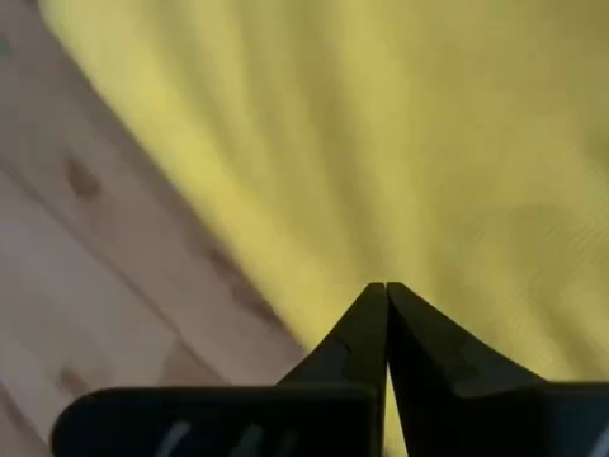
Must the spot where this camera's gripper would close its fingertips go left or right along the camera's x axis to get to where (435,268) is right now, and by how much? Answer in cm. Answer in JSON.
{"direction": "right", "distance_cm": 2.3}

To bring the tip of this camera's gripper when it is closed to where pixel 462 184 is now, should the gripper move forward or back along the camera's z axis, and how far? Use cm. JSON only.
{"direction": "forward", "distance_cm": 2.6}

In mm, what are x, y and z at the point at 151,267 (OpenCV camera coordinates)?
(-76, 19, 214)

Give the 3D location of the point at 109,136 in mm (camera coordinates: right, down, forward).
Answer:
(-102, -49, 228)

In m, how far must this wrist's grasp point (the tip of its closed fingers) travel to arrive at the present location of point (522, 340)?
0.053

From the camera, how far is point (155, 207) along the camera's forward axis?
21.2cm

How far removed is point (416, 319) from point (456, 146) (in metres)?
0.078

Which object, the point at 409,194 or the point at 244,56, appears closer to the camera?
the point at 409,194

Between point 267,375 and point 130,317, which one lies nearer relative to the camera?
point 267,375

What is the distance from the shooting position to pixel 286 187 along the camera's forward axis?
17.1 cm

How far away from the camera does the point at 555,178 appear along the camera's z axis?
0.119m

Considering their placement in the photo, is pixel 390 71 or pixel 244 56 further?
pixel 244 56

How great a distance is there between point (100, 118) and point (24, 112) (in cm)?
7.2

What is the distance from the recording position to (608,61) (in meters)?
0.111

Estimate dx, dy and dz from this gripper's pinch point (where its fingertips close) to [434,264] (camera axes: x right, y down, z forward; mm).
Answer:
(23, -6, 32)

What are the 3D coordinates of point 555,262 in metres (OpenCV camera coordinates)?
(0.078, 0.010, 0.119)

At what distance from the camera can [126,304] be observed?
0.738ft

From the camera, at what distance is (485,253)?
130 millimetres

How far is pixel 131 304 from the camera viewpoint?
0.732 ft

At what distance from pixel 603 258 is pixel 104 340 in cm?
23.7

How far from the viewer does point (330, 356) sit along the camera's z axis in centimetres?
6.6

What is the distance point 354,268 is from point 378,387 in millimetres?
99

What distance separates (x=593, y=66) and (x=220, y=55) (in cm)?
14.7

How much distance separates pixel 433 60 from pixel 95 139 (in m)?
0.184

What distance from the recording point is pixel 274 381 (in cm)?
17.7

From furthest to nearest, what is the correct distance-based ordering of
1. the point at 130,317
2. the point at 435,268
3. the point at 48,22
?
the point at 48,22, the point at 130,317, the point at 435,268

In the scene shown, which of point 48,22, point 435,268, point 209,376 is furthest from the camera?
point 48,22
